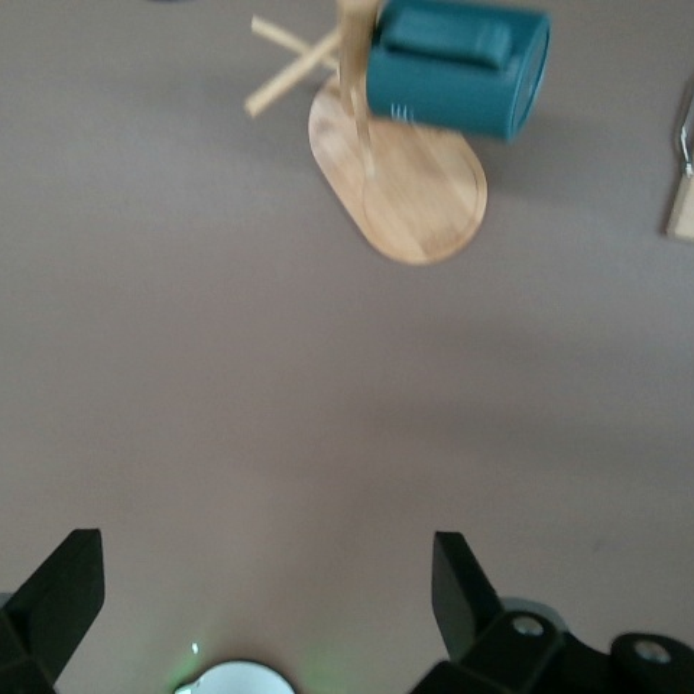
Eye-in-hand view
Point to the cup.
(457, 68)

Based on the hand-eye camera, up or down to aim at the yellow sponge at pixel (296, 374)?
not found

